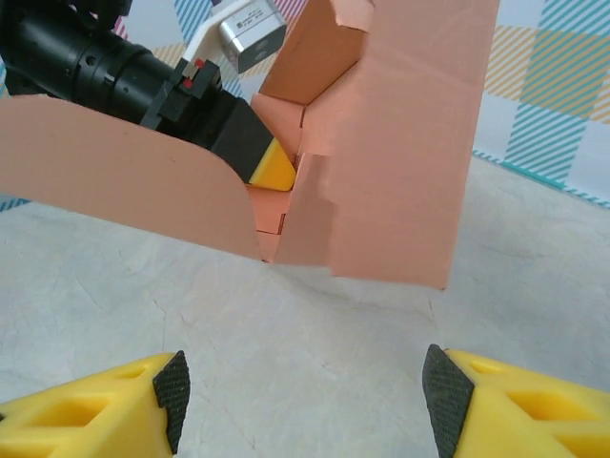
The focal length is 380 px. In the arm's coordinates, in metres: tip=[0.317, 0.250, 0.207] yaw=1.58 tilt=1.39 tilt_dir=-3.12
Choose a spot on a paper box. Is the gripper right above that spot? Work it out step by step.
Paper box: at (376, 129)
Spot straight below the gripper: below the picture
Offset right in the picture ≈ 0.022 m
Offset up in the picture ≈ 0.041 m
Picture right, in the arm's axes = (cos(yaw), sin(yaw)) = (cos(1.58), sin(1.58)) = (-0.009, 1.000)
Picture up, in the arm's axes = (-sin(yaw), cos(yaw)) = (-1.000, -0.009)
Move = offset right * picture right + offset up * picture up = 0.022 * (-0.009, 1.000) + 0.041 * (-1.000, -0.009) = (-0.041, 0.022) m
Target = tip + move = (0.317, 0.250) + (-0.041, 0.022) = (0.276, 0.272) m
Distance to move = sqrt((-0.041)^2 + 0.022^2) = 0.047 m
Lined up (within 0.02 m)? 0.047 >= 0.02, so no
